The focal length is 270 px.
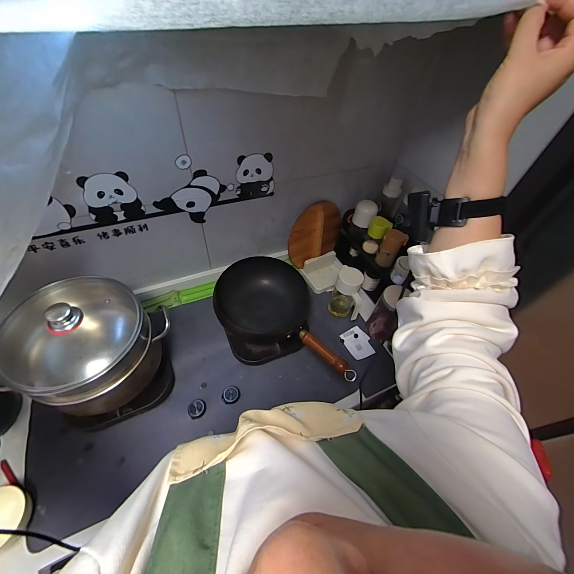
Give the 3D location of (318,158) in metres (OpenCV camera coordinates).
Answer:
(0.102, -0.420, 0.871)

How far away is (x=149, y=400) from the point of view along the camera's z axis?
26.37 inches

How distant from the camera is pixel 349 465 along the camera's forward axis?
0.24 meters

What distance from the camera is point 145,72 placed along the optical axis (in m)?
0.50

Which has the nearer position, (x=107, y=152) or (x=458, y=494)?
(x=458, y=494)

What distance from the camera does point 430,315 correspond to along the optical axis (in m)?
0.35

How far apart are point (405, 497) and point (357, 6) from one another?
1.302 feet

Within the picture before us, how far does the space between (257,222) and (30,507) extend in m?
0.88

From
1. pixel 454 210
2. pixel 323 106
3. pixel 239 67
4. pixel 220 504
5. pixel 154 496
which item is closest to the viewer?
pixel 220 504

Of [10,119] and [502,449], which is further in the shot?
[10,119]

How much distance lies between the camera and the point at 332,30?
50.3 centimetres

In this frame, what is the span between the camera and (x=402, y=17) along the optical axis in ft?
0.77

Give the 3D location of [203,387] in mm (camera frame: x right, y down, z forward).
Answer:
(-238, 285, 757)

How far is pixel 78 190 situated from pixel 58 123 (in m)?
0.20

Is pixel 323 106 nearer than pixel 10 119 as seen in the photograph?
No

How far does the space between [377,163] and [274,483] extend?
39.55 inches

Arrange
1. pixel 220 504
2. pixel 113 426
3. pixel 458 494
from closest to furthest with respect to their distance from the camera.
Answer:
pixel 458 494, pixel 220 504, pixel 113 426

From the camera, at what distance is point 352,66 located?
0.80m

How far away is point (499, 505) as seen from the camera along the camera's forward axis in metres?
0.19

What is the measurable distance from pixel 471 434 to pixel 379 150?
930 mm

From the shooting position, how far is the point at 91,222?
0.68m

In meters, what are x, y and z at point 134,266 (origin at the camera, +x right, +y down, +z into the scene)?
(-0.489, -0.066, 0.853)

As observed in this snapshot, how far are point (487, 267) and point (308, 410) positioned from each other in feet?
0.94
